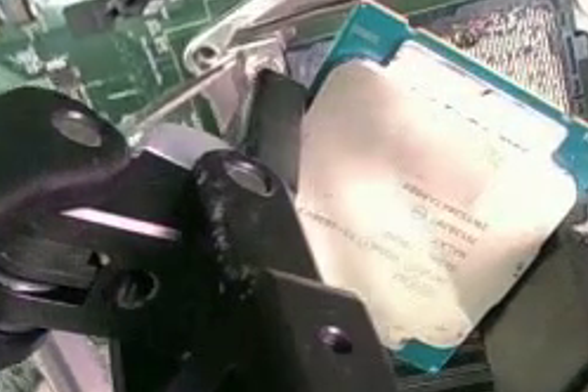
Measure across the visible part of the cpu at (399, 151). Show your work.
Physical size ≈ 4.6 cm
Edge pixels: (316, 76), (528, 268)
Size in pixels = sqrt((528 - 316)^2 + (268 - 76)^2) = 286 px
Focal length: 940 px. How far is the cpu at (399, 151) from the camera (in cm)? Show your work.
Depth = focal length * physical size / size in pixels = 940 * 4.6 / 286 = 15.1 cm
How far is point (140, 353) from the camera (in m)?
0.115
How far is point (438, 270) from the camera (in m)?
0.150
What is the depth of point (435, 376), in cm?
24.4
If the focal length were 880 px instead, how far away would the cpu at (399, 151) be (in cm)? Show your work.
Depth = focal length * physical size / size in pixels = 880 * 4.6 / 286 = 14.2 cm
